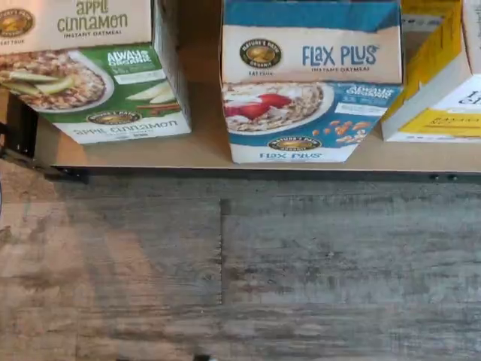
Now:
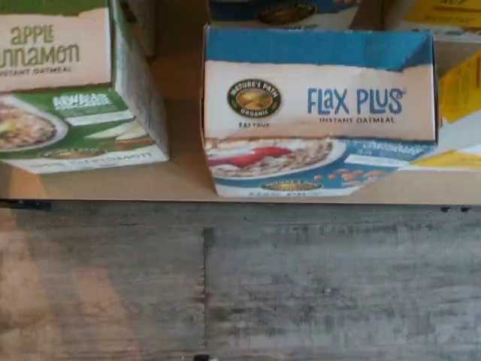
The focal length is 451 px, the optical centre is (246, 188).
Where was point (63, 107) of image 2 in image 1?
[114, 62]
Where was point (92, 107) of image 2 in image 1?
[136, 65]
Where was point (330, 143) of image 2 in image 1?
[320, 89]
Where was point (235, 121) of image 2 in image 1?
[246, 70]
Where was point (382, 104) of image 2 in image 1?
[360, 57]
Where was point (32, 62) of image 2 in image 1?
[92, 27]
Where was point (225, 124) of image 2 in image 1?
[238, 72]
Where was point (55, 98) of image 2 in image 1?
[109, 54]
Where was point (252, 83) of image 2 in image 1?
[258, 42]
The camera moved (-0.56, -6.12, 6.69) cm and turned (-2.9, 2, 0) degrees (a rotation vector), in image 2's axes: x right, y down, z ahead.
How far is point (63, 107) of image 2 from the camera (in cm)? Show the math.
Match in image 1: (114, 62)
Lens distortion: small
Corrected for the turn = (114, 62) rotated by (2.9, -2, 0) degrees = (94, 35)
Disparity in y = 35 - 107 = -72 px
Pixels from centre = 35 - 188 = -153 px
Depth = (focal length * move down - pixels from centre * move ahead) / disparity = (451 * (-6.12) - (-153) * 6.69) / (-72) = (-2760.12 - (-1023.57)) / (-72) = -1736.55 / (-72) = 24.1 cm
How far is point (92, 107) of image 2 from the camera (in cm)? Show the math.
Match in image 1: (136, 65)
Lens distortion: small
Corrected for the turn = (136, 65) rotated by (2.9, -2, 0) degrees = (117, 39)
Disparity in y = 39 - 107 = -68 px
Pixels from centre = 39 - 188 = -149 px
Depth = (focal length * move down - pixels from centre * move ahead) / disparity = (451 * (-6.12) - (-149) * 6.69) / (-68) = (-2760.12 - (-996.81)) / (-68) = -1763.31 / (-68) = 25.9 cm
